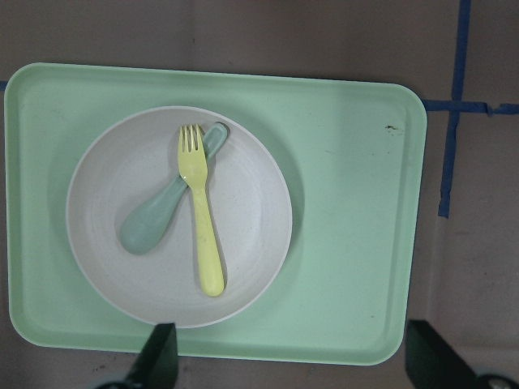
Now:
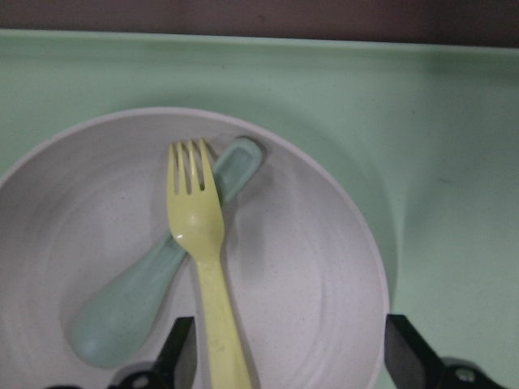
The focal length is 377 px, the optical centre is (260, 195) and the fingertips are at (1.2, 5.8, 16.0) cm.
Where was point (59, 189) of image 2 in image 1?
[120, 149]
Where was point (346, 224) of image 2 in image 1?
[272, 173]
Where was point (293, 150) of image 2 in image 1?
[242, 129]
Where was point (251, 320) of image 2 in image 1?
[222, 227]
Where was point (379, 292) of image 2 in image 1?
[288, 211]
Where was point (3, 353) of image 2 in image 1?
[84, 241]
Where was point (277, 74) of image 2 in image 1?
[238, 92]
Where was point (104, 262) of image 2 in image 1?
[141, 191]
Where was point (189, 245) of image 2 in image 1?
[188, 181]
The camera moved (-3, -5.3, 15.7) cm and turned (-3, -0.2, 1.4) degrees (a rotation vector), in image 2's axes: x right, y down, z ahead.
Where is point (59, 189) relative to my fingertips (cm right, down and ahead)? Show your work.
Same point in image 1: (120, 149)
Lens distortion: small
With the camera's turn undone = (120, 149) rotated by (3, 0.2, -1.4) degrees = (119, 132)
Disparity in x = 119 − 59 = 60 px
Pixels from centre = 119 − 260 = -141 px
Depth = (focal length × move right − pixels from centre × move ahead) / disparity = (377 × (-3) − (-141) × 15.7) / 60 = (-1131 − (-2213.7)) / 60 = 1082.7 / 60 = 18.0 cm
Right of the camera = (x − centre x) × depth / focal length = (59 − 260) × 18.0 / 377 = -9.6 cm
Down from the camera = (y − centre y) × depth / focal length = (189 − 195) × 18.0 / 377 = -0.3 cm
From the fingertips = (right, down, depth) − fingertips = (-9.6, -0.3, 18.0) − (1.2, 5.8, 16.0) = (-10.8, -6.1, 2.0) cm
Would closing now pinch that exact spot? no
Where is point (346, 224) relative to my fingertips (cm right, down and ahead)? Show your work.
Same point in image 1: (272, 173)
Lens distortion: small
With the camera's turn undone = (272, 173) rotated by (3, 0.2, -1.4) degrees = (273, 153)
Disparity in x = 273 − 346 = -73 px
Pixels from centre = 273 − 260 = 13 px
Depth = (focal length × move right − pixels from centre × move ahead) / disparity = (377 × (-3) − 13 × 15.7) / (-73) = (-1131 − 204.1) / (-73) = -1335.1 / (-73) = 18.3 cm
Right of the camera = (x − centre x) × depth / focal length = (346 − 260) × 18.3 / 377 = 4.2 cm
Down from the camera = (y − centre y) × depth / focal length = (224 − 195) × 18.3 / 377 = 1.4 cm
From the fingertips = (right, down, depth) − fingertips = (4.2, 1.4, 18.3) − (1.2, 5.8, 16.0) = (3.0, -4.4, 2.3) cm
Would closing now pinch that exact spot? no
